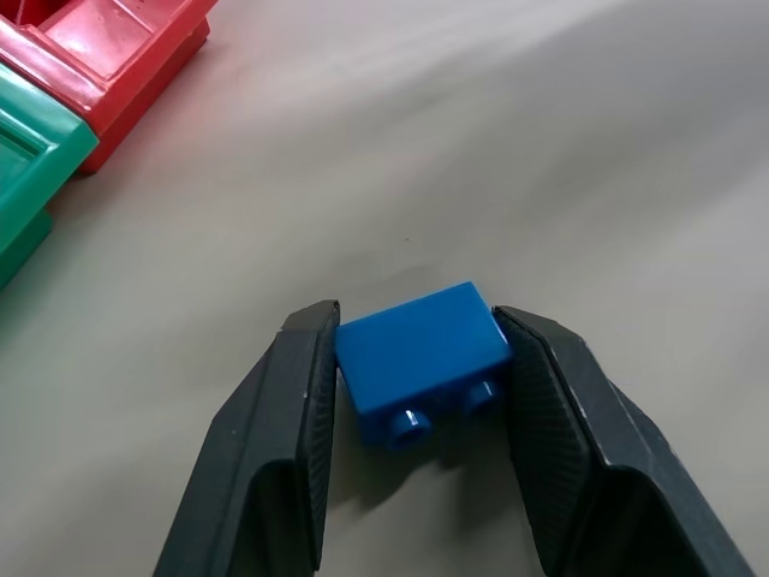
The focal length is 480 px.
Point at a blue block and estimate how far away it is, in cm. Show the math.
Location: (421, 358)
Edge pixels: (350, 394), (506, 340)
Size in the image = sqrt((506 - 350)^2 + (394 - 340)^2) = 165 px
Physical size ≈ 3.1 cm
Depth = focal length * physical size / size in the image = 480 * 3.1 / 165 = 9.0 cm
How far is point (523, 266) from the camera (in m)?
0.109
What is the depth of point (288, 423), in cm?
6.4
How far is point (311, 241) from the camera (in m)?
0.122
